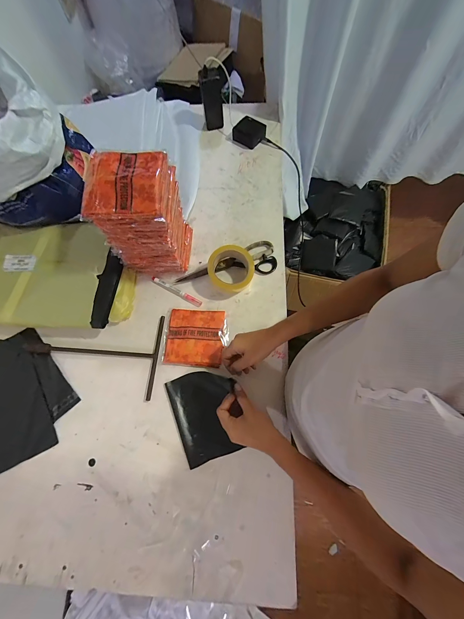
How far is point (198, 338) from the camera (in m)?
0.535
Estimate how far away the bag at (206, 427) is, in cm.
46.5
